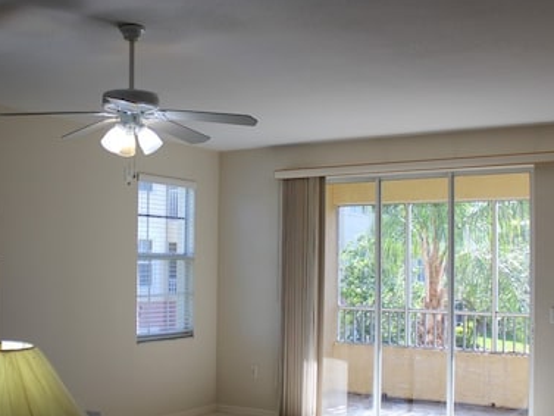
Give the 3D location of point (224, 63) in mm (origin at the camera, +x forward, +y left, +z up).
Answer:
(4311, 291, 786)

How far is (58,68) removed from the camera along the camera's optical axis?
14.5 feet

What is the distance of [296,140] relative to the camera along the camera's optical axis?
695 centimetres

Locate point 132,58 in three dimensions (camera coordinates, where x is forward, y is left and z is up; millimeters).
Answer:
(3749, 691, 717)

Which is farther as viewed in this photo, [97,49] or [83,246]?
[83,246]

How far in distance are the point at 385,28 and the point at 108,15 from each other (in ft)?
4.19

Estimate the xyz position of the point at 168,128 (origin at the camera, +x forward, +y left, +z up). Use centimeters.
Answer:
(414, 58, 42)

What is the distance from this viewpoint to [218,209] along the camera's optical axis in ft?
24.8

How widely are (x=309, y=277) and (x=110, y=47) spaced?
3467 mm

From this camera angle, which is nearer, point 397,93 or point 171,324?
point 397,93

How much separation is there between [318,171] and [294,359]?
1.69 metres

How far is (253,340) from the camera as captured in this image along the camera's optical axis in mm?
7289

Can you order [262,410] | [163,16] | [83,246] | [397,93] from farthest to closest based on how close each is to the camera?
[262,410] → [83,246] → [397,93] → [163,16]

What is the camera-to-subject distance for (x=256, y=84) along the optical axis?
15.8 feet

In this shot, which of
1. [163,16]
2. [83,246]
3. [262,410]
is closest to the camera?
[163,16]

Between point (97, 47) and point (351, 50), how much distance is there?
1302 mm

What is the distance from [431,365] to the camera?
655cm

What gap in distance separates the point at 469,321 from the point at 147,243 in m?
2.77

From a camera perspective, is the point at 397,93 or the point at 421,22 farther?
the point at 397,93

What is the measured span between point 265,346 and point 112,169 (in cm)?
221

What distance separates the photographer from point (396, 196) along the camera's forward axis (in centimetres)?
677

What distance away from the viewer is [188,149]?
7.17 m

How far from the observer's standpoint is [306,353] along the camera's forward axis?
692cm
